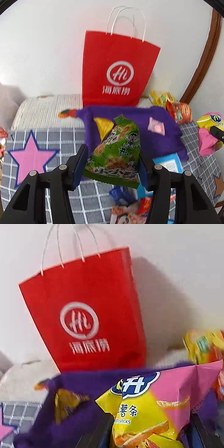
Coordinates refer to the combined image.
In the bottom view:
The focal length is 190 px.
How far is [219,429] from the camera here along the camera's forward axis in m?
0.248

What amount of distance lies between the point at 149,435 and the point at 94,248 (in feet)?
1.418

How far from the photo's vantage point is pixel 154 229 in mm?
375

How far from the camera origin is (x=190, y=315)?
46.4 centimetres

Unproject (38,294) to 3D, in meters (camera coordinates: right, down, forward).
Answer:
(-0.155, -0.090, 0.366)

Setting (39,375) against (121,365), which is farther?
(39,375)

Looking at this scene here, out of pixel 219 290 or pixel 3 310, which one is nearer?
pixel 219 290

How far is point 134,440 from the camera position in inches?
3.20

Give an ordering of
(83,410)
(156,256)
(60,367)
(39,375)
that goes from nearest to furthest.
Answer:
(83,410), (156,256), (60,367), (39,375)

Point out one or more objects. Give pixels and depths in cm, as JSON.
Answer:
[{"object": "yellow-pink packet", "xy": [156, 431], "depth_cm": 8.1}]

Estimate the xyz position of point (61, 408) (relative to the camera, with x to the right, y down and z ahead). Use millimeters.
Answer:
(-105, 137, 346)

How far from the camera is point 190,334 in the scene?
0.431 m

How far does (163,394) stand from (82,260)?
298 mm

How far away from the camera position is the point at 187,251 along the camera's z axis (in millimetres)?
387

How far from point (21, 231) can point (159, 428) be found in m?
0.542

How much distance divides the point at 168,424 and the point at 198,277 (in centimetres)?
42.1

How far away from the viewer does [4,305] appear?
533 millimetres

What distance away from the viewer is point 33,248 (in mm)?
434
